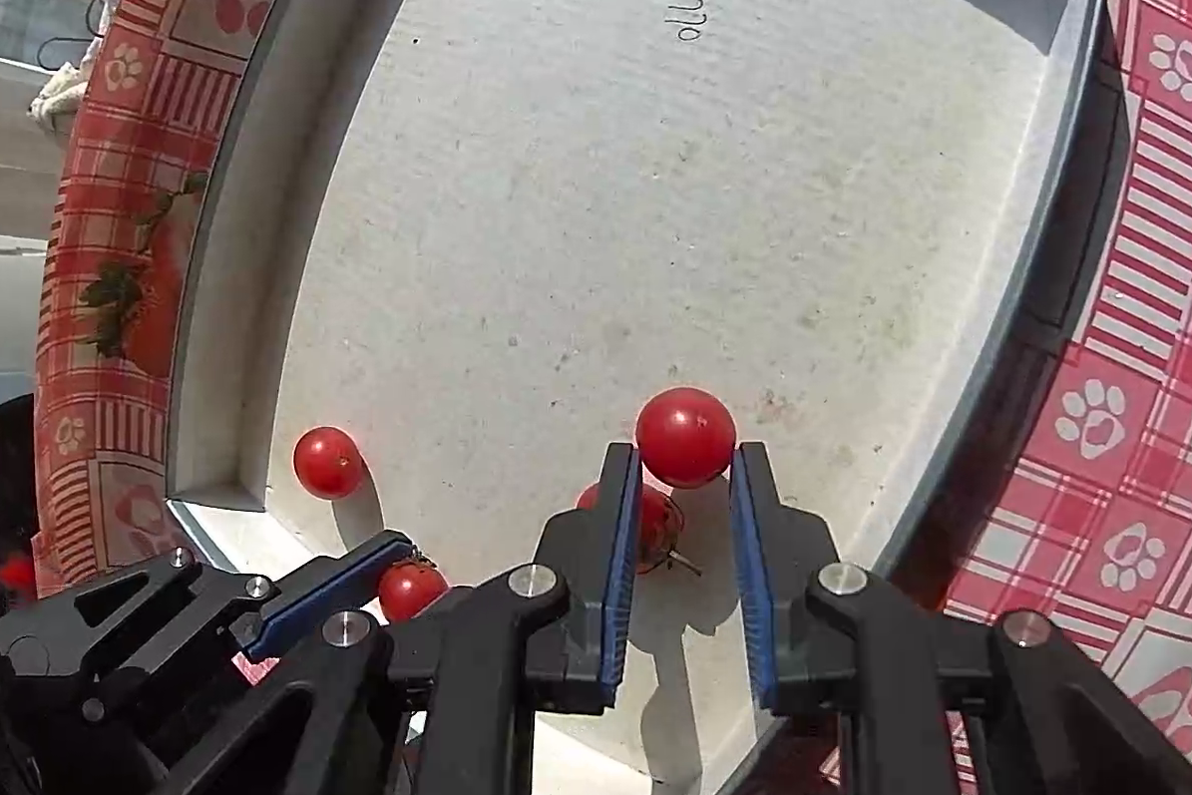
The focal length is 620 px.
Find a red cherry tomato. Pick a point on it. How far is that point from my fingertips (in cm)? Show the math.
Where the fingertips would meet: at (686, 479), depth ≈ 12.9 cm
Red cherry tomato: at (682, 428), depth ≈ 11.7 cm
Forward = object depth - fingertip depth = 11.7 - 12.9 = -1.2 cm
Right of the fingertips ≈ -0.1 cm
Down from the fingertips ≈ -1.4 cm
Distance = √(forward² + right² + down²) = √((-1.2)² + (-0.1)² + (-1.4)²) = 1.8 cm
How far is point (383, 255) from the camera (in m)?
0.16
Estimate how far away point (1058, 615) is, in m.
0.12
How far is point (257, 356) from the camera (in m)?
0.18
